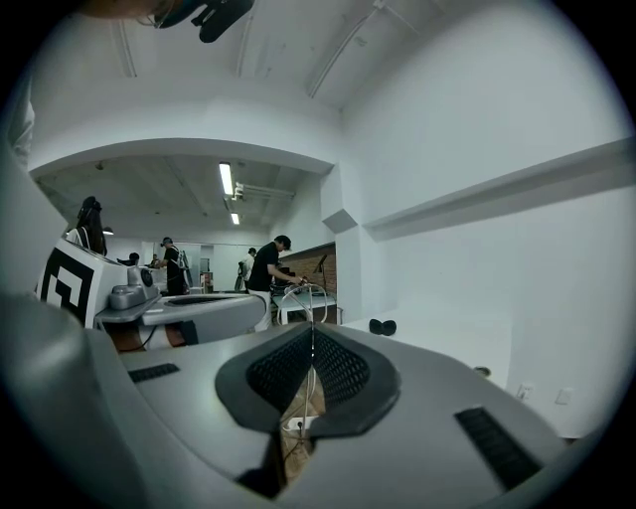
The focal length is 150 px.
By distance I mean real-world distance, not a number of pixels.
The Euclidean distance from the spot at pixel (291, 212) to the spot at pixel (401, 173) measures 296cm.
Relative to the camera, the spot at pixel (369, 241) sits at a depth of 135cm.
The spot at pixel (258, 164) and the spot at pixel (369, 241) sit about 288cm from each other.
